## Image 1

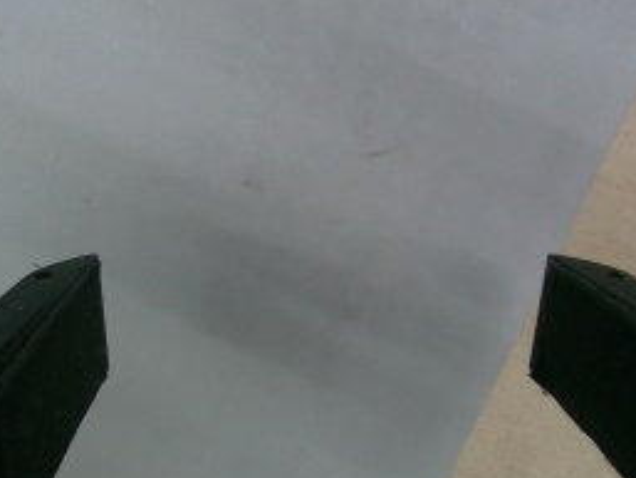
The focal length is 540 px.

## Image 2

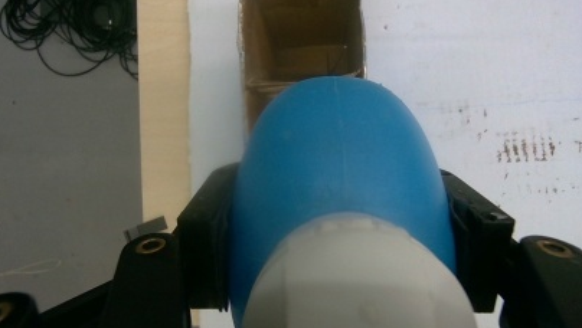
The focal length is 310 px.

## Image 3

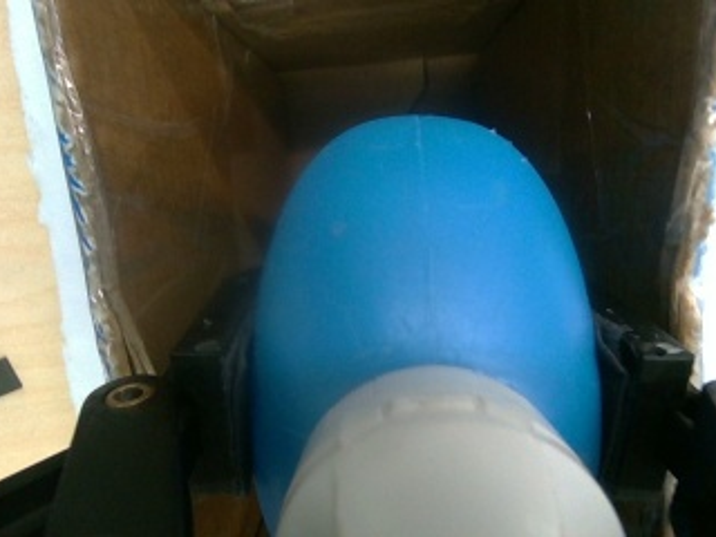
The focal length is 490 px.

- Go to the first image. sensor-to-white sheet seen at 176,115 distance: 118 mm
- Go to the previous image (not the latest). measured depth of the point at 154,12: 472 mm
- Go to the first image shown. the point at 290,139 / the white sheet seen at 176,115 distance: 26 mm
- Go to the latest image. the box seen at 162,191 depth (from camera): 102 mm
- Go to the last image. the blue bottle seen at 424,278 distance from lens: 74 mm
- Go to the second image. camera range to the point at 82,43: 1190 mm
